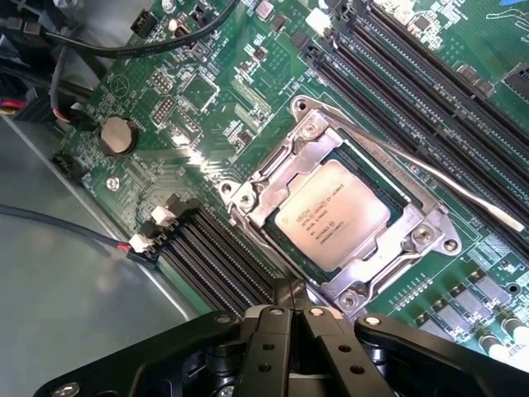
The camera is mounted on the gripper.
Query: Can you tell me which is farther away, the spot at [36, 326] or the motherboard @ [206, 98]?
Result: The more distant is the motherboard @ [206, 98].
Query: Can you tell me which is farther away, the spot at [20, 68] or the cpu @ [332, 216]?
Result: The more distant is the spot at [20, 68].
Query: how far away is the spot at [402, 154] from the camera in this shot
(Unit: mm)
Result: About 138 millimetres from the camera.
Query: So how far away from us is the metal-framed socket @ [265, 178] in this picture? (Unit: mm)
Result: That's 159 millimetres.
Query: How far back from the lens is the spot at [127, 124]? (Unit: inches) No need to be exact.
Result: That's 7 inches.
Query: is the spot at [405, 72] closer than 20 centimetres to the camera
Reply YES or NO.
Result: YES
